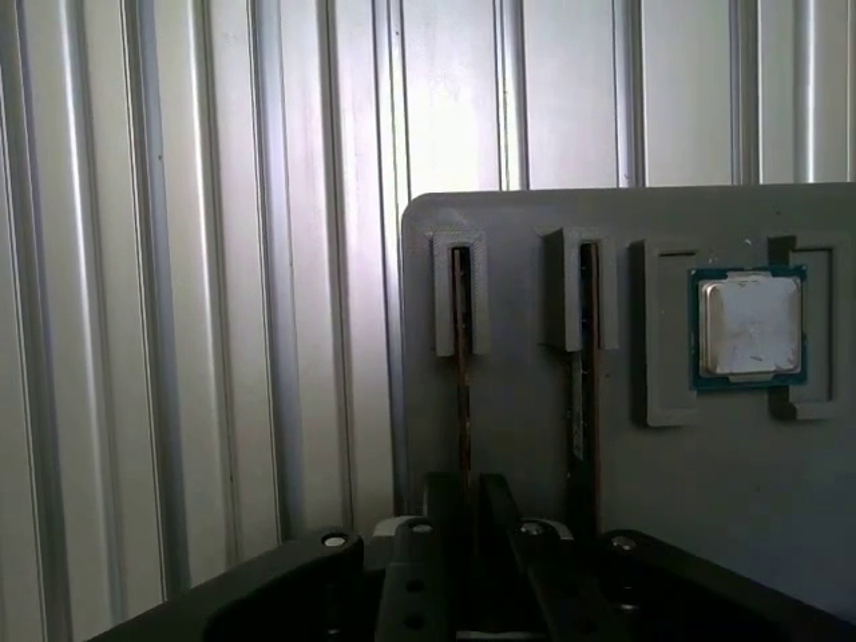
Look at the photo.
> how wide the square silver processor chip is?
3.2cm.
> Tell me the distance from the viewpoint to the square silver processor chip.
15.7cm.
